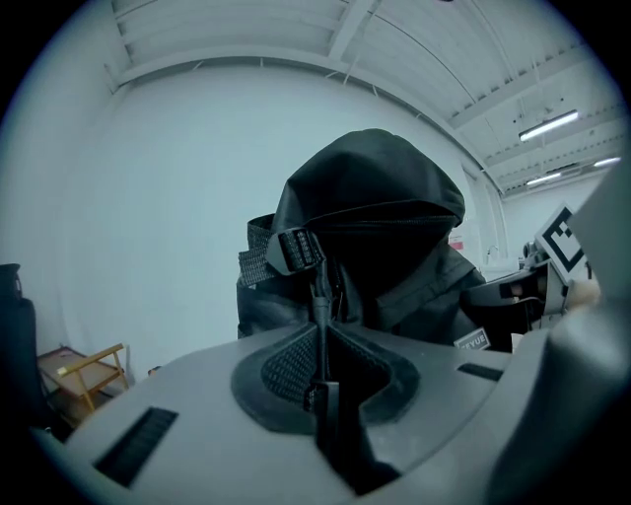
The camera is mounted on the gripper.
- At what distance from the camera does the spot at (214, 255) appear? Use millimetres. Answer in a sentence.
- The depth is 535 mm.
- How far back from the lens is the spot at (360, 128)? Use millimetres. Answer in a sentence.
- It's roughly 862 mm from the lens.
- If you measured from the camera, how much farther would the spot at (244, 134) be than the spot at (190, 225)? Use millimetres. Answer in a sentence.
- The spot at (244, 134) is 100 mm farther back.
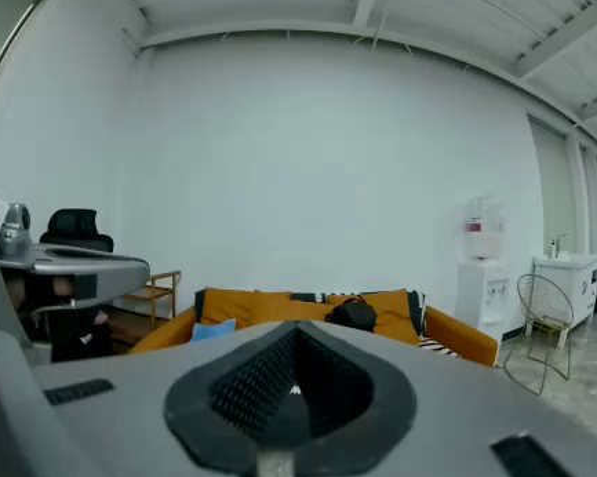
- At what distance from the camera does the spot at (131, 244) appear? Use millimetres. Answer in a sentence.
- The depth is 1313 mm.
- How far back from the lens is the orange sofa at (253, 302)? Use millimetres. Answer in a sentence.
- It's roughly 1142 mm from the lens.
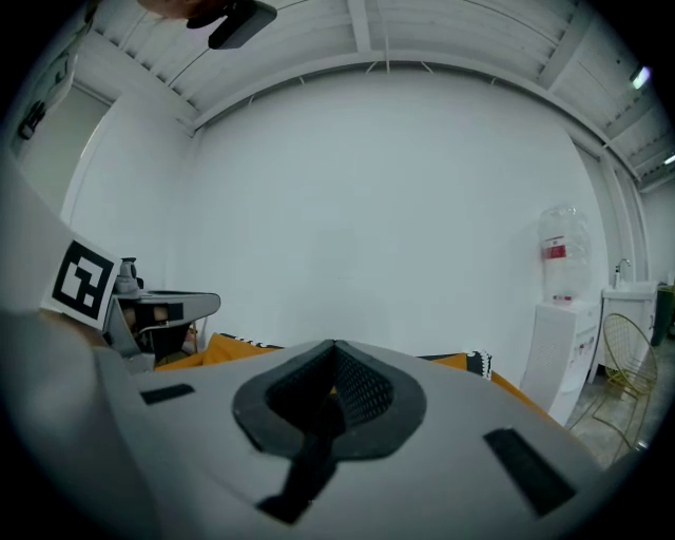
- At what distance from the camera does the spot at (327, 277) appear? Use millimetres. Answer in a sentence.
- The depth is 745 mm.
- How far back from the lens is the spot at (217, 223)? Use millimetres. Answer in a sentence.
- It's roughly 942 mm from the lens.
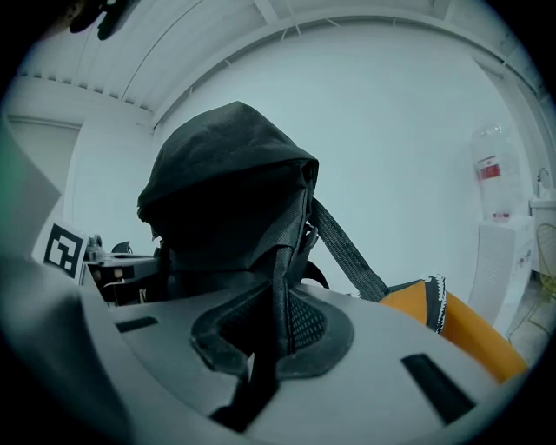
- At what distance from the camera does the spot at (360, 113) appear? Use millimetres. Answer in a sentence.
- The depth is 493 mm.
- How far back from the lens is the spot at (335, 202)? Use millimetres. Answer in a sentence.
- It's roughly 579 mm from the lens.
